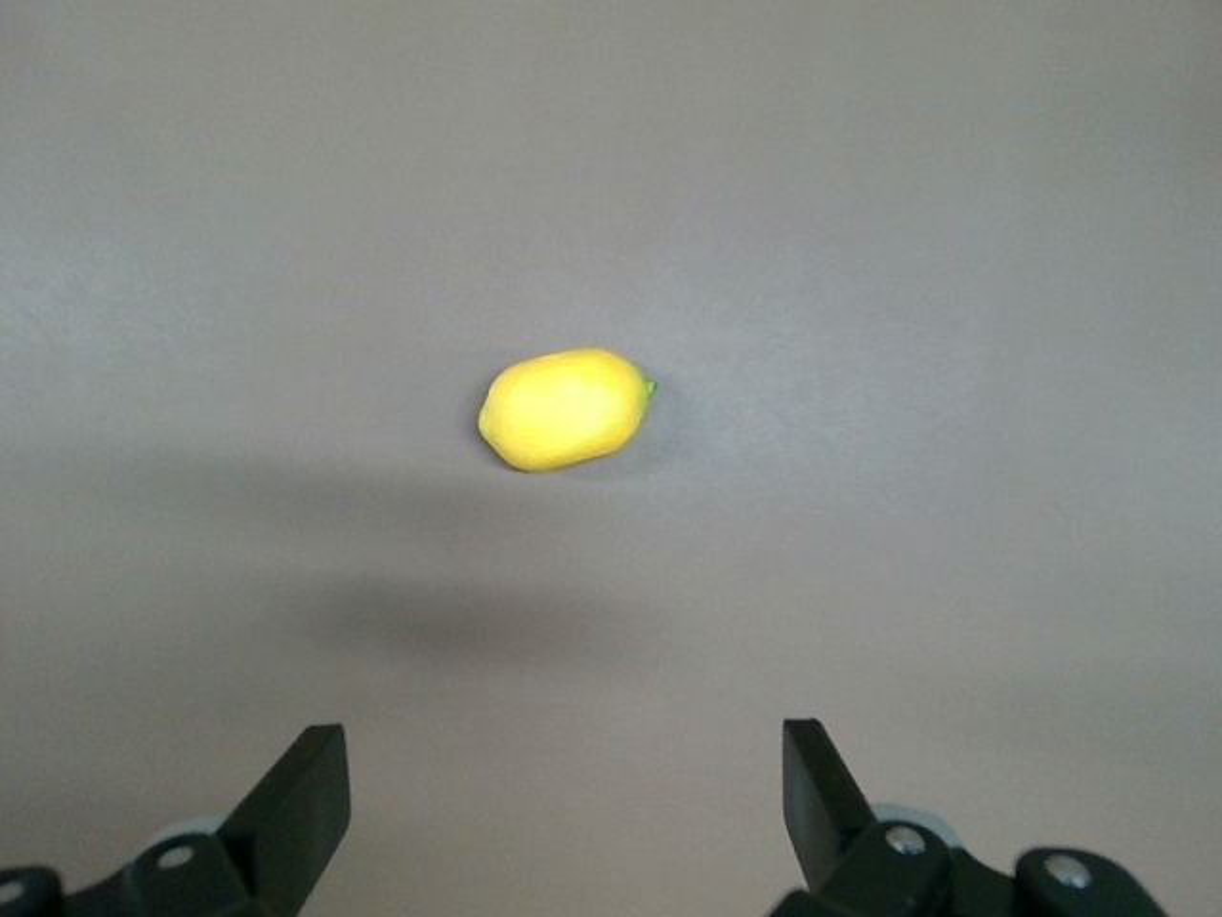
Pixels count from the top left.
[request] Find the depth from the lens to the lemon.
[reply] The camera is 35.8 centimetres from the lemon.
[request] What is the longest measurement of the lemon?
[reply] I'd say 9.1 centimetres.
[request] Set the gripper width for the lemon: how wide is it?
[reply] That'd be about 5.5 centimetres.
